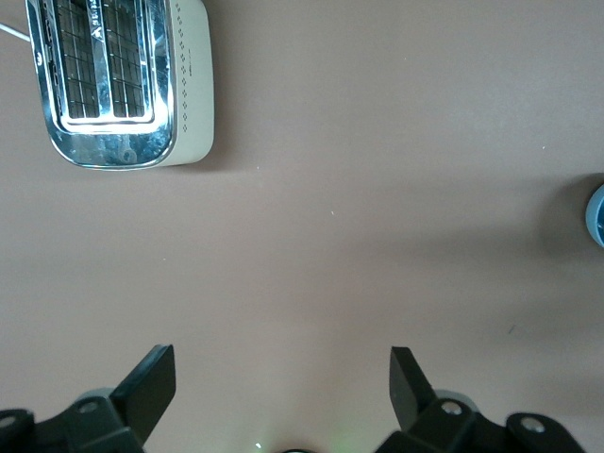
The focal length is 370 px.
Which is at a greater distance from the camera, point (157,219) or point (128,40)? Point (157,219)
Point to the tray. Can't see any tray
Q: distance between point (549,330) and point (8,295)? 95.7 cm
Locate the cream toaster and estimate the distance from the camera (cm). (118,79), 41.7 cm
